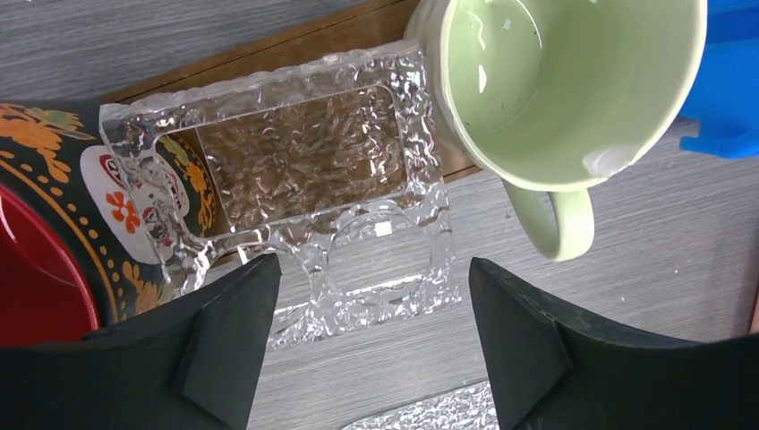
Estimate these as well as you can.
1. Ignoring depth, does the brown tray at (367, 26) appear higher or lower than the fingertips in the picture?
In the picture, the brown tray at (367, 26) appears higher than the fingertips.
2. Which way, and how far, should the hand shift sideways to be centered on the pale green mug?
Something like 90 mm to the right.
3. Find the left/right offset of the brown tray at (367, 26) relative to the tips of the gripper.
Just about 2 mm to the left.
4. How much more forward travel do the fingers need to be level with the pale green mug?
About 85 mm along the axis.
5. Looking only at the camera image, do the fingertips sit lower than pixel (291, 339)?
No.
